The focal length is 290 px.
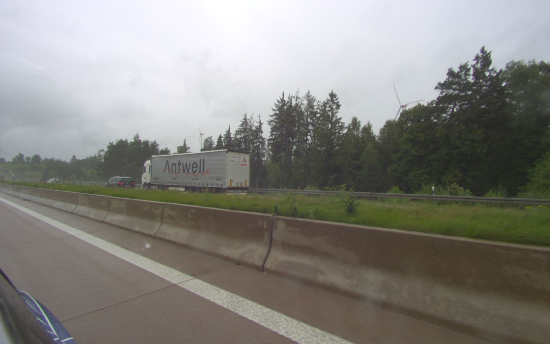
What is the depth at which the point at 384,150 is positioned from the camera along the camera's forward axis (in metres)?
61.0

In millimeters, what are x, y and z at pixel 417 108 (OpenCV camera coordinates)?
(26000, -10698, 50648)

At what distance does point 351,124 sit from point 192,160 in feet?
173

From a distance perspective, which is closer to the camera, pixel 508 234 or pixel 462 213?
pixel 508 234

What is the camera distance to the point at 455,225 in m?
3.06

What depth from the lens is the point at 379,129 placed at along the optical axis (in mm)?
66340

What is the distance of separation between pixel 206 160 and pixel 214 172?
6.17 ft

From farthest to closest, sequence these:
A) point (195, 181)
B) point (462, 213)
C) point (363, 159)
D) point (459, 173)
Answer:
1. point (363, 159)
2. point (459, 173)
3. point (195, 181)
4. point (462, 213)

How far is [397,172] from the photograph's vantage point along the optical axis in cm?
5051

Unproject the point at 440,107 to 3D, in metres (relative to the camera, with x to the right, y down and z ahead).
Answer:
(26.50, -9.65, 44.56)

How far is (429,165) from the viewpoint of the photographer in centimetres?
4552

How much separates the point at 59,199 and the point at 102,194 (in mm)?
4721

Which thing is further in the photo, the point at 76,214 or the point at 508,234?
the point at 76,214

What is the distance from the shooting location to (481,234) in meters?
2.87

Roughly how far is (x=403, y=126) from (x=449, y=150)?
1178 centimetres

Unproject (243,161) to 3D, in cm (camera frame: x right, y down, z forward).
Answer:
(-214, -75, 2260)

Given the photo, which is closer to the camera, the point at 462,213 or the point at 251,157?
the point at 462,213

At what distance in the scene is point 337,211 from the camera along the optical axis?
4416 millimetres

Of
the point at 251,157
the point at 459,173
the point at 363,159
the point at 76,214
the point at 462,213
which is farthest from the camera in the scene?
the point at 363,159

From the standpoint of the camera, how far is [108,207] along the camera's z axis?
9.14 metres

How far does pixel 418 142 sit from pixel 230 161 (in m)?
37.4

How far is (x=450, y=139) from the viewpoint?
4320cm

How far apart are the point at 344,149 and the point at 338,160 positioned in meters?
3.49
